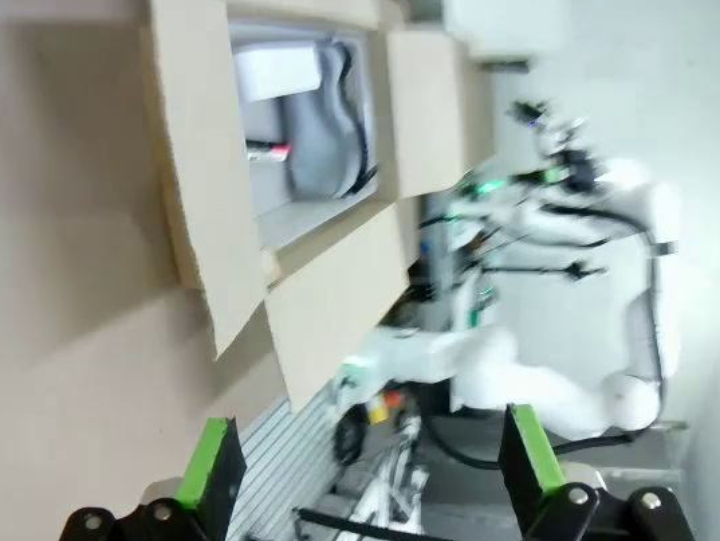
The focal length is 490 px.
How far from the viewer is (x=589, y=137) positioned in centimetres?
284.1

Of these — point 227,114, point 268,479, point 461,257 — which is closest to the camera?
point 227,114

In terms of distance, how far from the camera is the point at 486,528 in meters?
3.169

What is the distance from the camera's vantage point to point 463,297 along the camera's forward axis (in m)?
2.176

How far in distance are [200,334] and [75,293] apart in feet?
0.523

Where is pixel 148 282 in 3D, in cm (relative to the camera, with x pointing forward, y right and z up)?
(40.7, -18.9, -1.1)

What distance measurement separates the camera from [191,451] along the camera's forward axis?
1.518 feet

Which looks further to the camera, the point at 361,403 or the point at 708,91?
the point at 708,91

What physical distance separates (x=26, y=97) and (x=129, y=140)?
10.8 cm

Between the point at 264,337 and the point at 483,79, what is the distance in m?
2.108

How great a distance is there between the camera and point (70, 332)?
0.329 m

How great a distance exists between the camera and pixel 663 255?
0.777 metres

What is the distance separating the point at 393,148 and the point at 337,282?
0.678ft

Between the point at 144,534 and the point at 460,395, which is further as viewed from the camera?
the point at 460,395

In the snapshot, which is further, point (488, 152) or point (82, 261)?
point (488, 152)

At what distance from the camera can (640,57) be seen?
2.522m

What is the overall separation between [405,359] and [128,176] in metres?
0.744

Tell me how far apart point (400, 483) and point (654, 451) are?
10.288 feet

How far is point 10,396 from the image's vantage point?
0.276m

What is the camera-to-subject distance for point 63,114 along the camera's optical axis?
1.014 ft

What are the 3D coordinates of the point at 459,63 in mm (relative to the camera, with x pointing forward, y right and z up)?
(1815, 406, 830)

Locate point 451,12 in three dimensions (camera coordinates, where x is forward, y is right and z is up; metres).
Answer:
(1.712, 0.369, 1.012)

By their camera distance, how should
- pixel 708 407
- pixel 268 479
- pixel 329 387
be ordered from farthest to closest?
pixel 708 407
pixel 329 387
pixel 268 479
